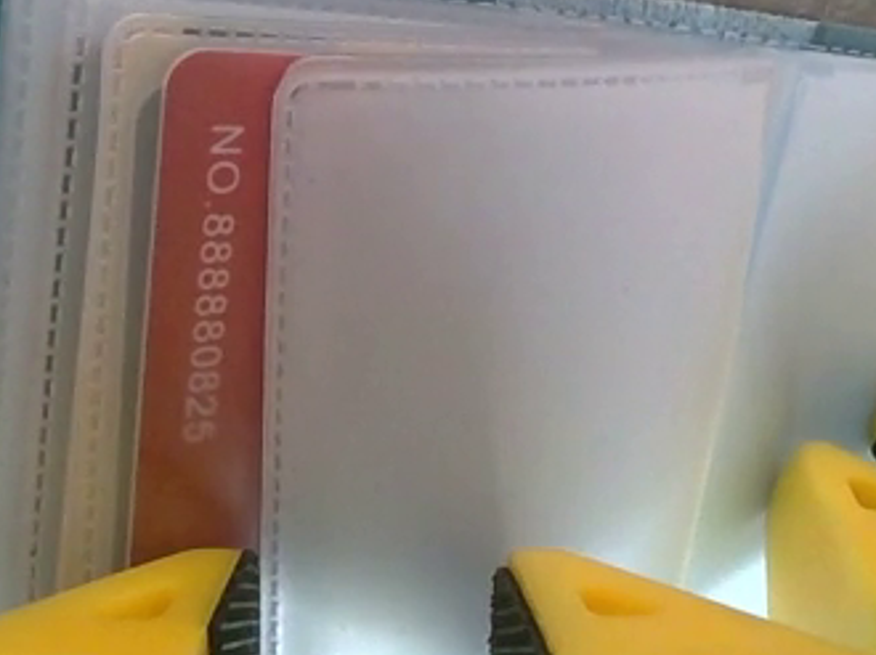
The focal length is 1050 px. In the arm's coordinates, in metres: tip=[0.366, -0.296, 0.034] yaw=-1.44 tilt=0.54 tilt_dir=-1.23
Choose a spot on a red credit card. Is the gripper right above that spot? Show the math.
Red credit card: pixel (200, 399)
Going straight down, the gripper lands at: (338, 552)
Error right in the picture: about -0.012 m
Error up in the picture: about 0.020 m
Picture right, in the arm's axes = (cos(yaw), sin(yaw)) = (cos(-1.44), sin(-1.44)) = (0.130, -0.991)
Picture up, in the arm's axes = (-sin(yaw), cos(yaw)) = (0.991, 0.130)
Move = error right * picture right + error up * picture up = -0.012 * (0.130, -0.991) + 0.020 * (0.991, 0.130) = (0.018, 0.014) m
Goal = tip + move = (0.366, -0.296) + (0.018, 0.014) = (0.384, -0.282) m
Length of the move = sqrt(0.018^2 + 0.014^2) = 0.023 m
Lined up (within 0.02 m)? 0.023 >= 0.02, so no
